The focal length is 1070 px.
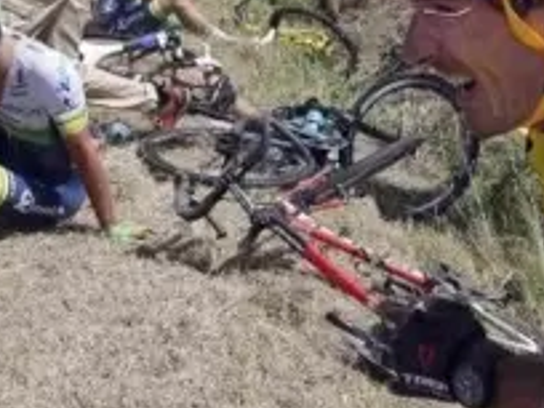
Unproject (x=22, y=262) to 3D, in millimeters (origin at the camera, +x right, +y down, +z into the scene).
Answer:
(-998, 239, 4228)

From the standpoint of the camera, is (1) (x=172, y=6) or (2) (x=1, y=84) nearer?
(2) (x=1, y=84)

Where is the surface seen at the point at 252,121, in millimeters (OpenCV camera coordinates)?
(-119, -461, 6039)

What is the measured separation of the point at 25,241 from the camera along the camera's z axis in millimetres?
4460

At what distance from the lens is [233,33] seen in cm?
954

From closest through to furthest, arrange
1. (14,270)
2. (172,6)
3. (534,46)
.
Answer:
(534,46)
(14,270)
(172,6)

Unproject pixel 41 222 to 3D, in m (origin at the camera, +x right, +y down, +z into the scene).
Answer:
(-1.02, 0.09, 4.66)

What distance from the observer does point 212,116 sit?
6.57 metres

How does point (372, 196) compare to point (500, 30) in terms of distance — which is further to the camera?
point (372, 196)

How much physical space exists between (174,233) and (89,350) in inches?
44.8

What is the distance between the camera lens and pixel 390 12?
36.9 feet

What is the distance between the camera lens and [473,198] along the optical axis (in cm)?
670

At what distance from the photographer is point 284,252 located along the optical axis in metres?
4.55

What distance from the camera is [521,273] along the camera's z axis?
557cm

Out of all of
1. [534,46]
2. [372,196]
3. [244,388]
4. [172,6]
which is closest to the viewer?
[534,46]

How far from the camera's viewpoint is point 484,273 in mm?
5758

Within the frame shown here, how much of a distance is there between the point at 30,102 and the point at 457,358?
9.83 ft

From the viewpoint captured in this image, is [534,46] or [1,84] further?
[1,84]

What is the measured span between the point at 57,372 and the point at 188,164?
2.50 m

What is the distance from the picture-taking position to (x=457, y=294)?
3975mm

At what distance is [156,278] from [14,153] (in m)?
1.00

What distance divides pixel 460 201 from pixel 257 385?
11.0 ft

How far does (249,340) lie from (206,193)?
5.03ft
